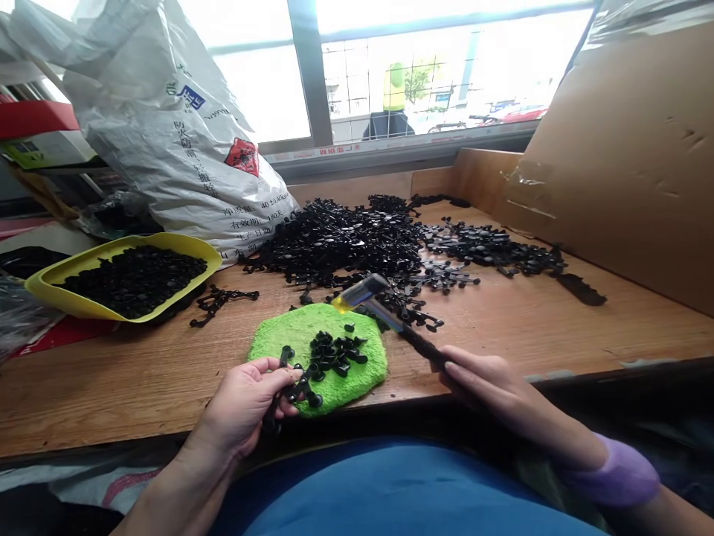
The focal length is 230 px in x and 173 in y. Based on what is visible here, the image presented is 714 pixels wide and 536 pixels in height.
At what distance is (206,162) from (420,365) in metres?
0.603

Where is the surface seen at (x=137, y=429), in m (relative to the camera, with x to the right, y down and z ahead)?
(-0.262, 0.256, 0.242)

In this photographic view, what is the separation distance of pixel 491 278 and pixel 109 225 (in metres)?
0.991

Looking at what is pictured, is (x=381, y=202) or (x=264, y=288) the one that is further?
(x=381, y=202)

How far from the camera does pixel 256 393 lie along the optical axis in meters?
0.200

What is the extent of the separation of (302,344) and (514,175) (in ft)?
2.375

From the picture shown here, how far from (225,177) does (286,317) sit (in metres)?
0.401

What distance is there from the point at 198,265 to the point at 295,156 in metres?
0.556

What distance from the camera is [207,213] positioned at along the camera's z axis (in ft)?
1.521

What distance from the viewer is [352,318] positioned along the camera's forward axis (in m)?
0.359

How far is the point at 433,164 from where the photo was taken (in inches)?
34.02

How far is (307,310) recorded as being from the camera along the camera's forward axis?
0.372 metres

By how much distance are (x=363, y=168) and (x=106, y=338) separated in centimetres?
94.7

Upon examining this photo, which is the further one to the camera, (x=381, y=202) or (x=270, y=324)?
(x=381, y=202)

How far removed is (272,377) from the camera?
0.222 m

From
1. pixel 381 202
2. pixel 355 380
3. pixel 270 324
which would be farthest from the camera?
pixel 381 202

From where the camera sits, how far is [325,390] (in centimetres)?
25.8

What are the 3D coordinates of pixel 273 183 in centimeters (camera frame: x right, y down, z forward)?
(-21.1, -28.0, 56.1)

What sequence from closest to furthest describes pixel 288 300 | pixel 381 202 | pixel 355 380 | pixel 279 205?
pixel 355 380 → pixel 288 300 → pixel 279 205 → pixel 381 202

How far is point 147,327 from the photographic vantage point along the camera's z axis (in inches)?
15.33

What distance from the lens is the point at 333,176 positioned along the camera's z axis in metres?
0.936

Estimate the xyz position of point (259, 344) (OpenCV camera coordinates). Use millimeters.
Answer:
(-141, 145, 315)

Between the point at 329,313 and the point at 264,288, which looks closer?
the point at 329,313
